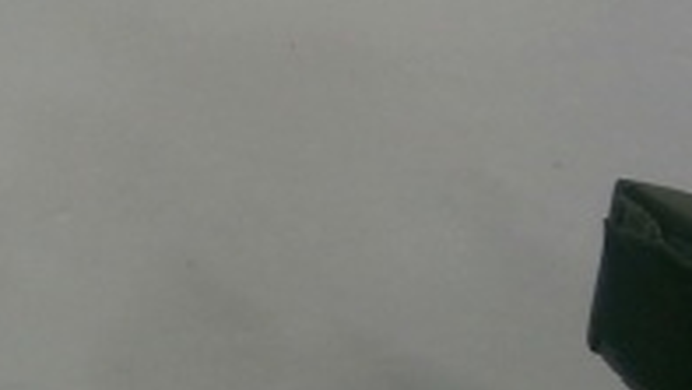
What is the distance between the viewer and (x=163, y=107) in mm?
150

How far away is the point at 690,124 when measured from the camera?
168 mm

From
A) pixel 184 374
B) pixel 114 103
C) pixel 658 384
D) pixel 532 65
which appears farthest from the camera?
pixel 532 65

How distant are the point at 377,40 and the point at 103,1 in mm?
61

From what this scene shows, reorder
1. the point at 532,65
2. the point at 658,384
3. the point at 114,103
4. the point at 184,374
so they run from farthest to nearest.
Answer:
1. the point at 532,65
2. the point at 114,103
3. the point at 184,374
4. the point at 658,384

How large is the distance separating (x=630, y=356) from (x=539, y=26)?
0.10 m

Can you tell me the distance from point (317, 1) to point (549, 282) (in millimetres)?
77

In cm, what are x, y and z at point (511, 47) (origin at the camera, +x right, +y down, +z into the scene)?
(3.4, -3.2, 17.2)

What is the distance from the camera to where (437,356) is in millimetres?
133

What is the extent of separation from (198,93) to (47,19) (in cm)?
3.9

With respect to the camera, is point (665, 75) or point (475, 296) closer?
point (475, 296)

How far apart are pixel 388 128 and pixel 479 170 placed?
0.02m

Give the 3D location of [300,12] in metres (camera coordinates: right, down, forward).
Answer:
(-0.011, -0.040, 0.169)

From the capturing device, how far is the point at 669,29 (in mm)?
182

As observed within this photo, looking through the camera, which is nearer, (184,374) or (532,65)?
(184,374)

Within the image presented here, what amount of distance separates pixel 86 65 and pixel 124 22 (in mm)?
14

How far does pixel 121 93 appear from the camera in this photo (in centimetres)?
15.0

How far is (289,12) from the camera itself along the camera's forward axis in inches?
6.63

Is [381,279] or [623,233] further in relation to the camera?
[381,279]

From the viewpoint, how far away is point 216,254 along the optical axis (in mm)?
136

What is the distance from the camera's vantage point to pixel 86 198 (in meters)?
0.14

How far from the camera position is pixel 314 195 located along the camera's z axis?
145 mm

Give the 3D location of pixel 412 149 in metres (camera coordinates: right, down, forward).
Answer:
(0.012, -0.009, 0.154)
